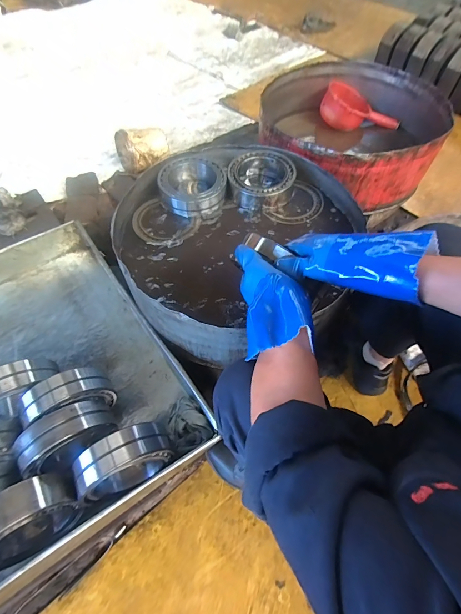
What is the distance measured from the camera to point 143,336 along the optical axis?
0.81m

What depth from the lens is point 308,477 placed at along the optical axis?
25.1 centimetres

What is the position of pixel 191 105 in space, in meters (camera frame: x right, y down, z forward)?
(-0.202, -1.055, 1.648)

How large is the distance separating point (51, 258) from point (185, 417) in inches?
24.35

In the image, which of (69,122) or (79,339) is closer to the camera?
(79,339)

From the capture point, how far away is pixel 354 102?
1119 mm

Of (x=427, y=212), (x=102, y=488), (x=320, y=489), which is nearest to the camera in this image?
(x=320, y=489)

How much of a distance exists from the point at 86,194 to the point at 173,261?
76.3cm

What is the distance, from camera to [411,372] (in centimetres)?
86.8

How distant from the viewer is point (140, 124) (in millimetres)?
1568

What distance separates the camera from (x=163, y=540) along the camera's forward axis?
687mm

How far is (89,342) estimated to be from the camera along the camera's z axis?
80.5cm

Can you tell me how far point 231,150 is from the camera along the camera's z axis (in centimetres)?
85.1

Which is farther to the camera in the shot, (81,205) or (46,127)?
(46,127)

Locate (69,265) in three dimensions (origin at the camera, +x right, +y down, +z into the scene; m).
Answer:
(-0.471, -0.122, 0.919)

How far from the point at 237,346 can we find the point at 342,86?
1.04m

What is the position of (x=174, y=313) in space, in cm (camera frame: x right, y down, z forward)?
(-10.2, 1.2, 57.8)

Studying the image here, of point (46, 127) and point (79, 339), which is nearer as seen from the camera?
point (79, 339)

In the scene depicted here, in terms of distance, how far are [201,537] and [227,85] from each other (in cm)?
206.1

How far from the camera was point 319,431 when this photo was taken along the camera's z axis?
1.000ft

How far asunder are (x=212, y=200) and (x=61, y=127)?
3.990 ft

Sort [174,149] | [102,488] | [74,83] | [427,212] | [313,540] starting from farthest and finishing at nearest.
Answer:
[74,83], [174,149], [427,212], [102,488], [313,540]

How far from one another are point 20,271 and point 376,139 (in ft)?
4.21
